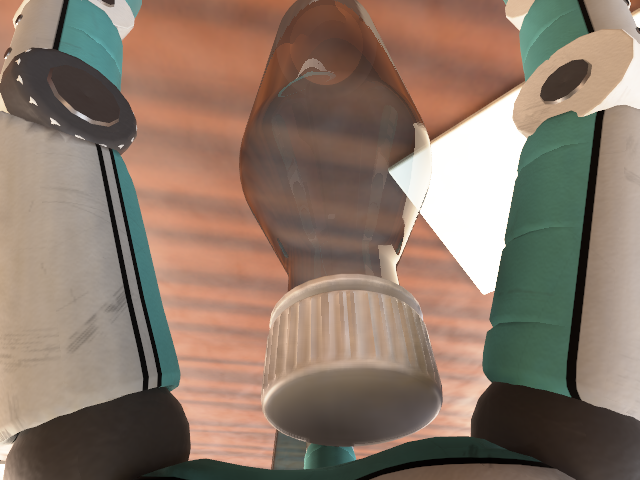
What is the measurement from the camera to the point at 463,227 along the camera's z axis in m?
0.313

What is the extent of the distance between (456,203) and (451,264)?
0.076 meters

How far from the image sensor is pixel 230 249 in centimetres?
33.6

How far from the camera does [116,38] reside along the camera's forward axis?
0.073 metres

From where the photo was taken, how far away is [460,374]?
0.482 meters

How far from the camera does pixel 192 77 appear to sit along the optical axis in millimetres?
238

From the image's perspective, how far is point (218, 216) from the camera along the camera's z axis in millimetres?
311

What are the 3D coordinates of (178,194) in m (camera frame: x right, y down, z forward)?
(-0.112, -0.036, 0.296)

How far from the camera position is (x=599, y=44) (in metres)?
0.054

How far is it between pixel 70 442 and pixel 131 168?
0.280 metres

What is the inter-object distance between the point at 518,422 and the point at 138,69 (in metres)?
0.268

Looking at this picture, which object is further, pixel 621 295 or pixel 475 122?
pixel 475 122

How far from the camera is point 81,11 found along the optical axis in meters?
0.068

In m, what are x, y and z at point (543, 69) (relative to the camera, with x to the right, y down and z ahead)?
(0.037, -0.028, 0.062)

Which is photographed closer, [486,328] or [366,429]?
[366,429]

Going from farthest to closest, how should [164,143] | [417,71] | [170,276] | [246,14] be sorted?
1. [170,276]
2. [164,143]
3. [417,71]
4. [246,14]

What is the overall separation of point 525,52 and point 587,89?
0.024 meters

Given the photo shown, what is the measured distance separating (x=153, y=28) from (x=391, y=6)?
0.455ft

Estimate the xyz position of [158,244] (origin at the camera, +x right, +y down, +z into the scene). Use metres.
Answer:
(-0.143, 0.004, 0.331)

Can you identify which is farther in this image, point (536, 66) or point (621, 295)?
point (536, 66)

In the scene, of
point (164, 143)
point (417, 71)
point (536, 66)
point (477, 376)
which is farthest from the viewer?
point (477, 376)

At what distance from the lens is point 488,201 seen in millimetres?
296

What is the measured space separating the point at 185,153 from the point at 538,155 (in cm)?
25.9
